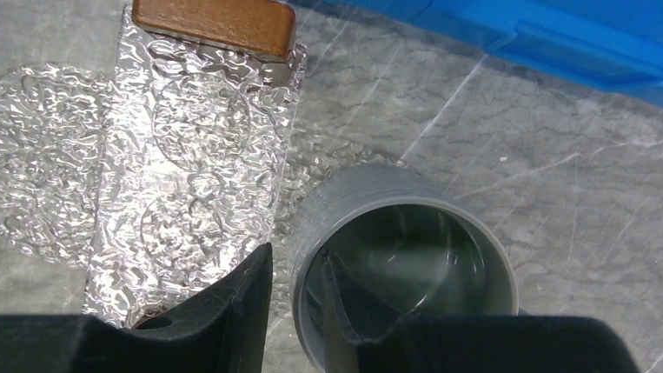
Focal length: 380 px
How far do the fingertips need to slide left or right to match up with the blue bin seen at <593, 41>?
About 13.1 cm to the right, I think.
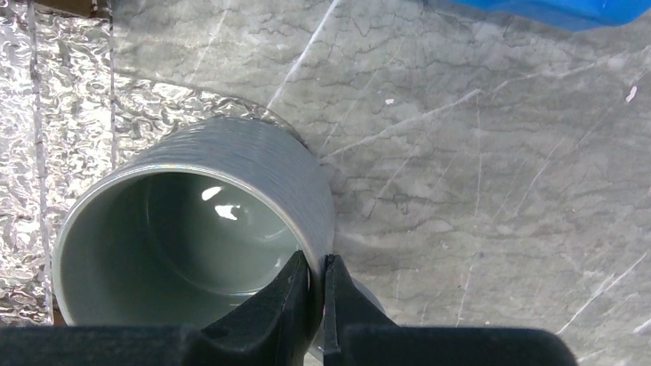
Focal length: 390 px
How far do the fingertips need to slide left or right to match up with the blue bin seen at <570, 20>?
About 10.0 cm to the right, I think.
